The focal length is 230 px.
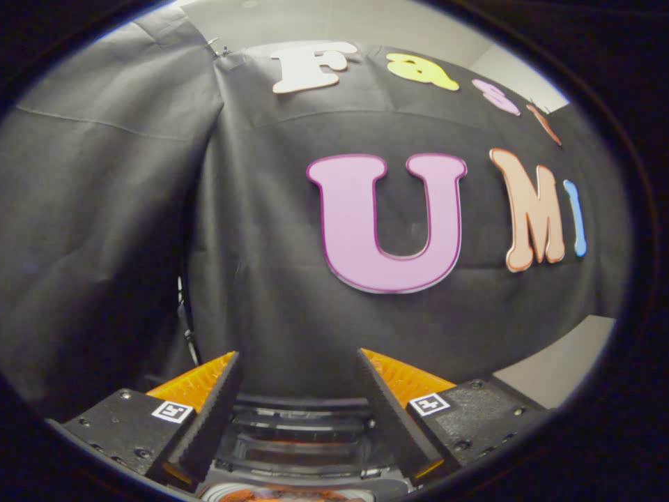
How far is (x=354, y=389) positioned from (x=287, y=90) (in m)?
0.796

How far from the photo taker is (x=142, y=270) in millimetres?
247

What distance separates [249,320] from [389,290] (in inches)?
10.64

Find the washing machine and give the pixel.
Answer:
[302, 436]

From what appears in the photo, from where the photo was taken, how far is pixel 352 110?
1.387ft

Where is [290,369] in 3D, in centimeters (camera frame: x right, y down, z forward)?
(-7.8, 26.9, 38.8)

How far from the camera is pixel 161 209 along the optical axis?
280mm

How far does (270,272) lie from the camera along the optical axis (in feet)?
1.343

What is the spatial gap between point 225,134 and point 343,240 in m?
0.377

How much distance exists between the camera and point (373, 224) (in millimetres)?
408

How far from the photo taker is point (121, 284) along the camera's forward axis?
20.1cm

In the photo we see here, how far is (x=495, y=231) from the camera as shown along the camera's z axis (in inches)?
15.81

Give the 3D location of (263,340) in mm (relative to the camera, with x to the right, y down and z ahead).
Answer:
(-132, 199, 395)

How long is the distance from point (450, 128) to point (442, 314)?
47.7 centimetres

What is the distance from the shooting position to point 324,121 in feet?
1.389
